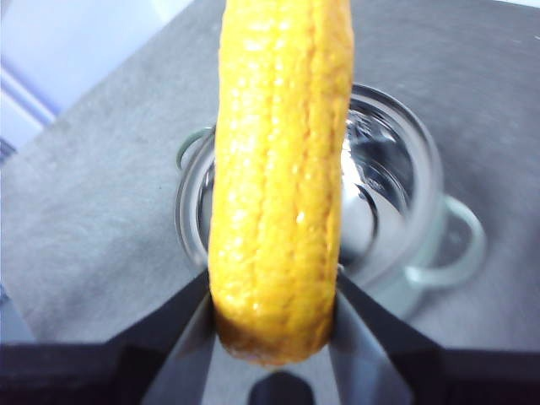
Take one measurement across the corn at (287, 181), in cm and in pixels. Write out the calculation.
Real span ≈ 3.3 cm
Endpoints: (214, 178), (341, 184)
Span in the image = sqrt((341 - 214)^2 + (184 - 178)^2) = 127 px
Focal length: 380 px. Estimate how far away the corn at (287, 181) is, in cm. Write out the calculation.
Distance = focal length * real span / span in the image = 380 * 3.3 / 127 = 9.9 cm
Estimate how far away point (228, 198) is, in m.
0.10
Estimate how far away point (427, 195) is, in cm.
29.3
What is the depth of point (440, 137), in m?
0.47
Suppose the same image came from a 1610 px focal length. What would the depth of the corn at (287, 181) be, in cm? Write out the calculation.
Distance = focal length * real span / span in the image = 1610 * 3.3 / 127 = 41.8 cm
